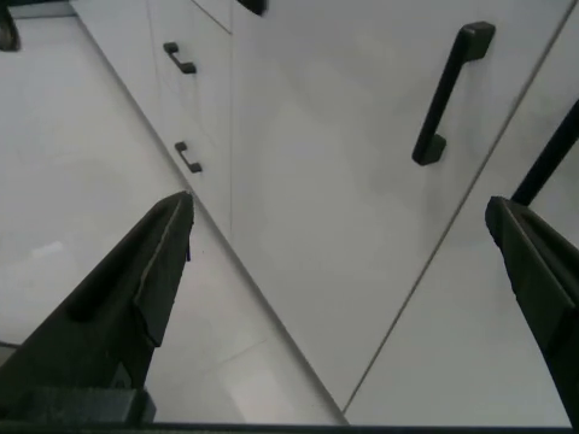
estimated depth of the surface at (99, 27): 1.297 m
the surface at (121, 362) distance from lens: 0.080 m
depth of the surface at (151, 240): 0.100 m
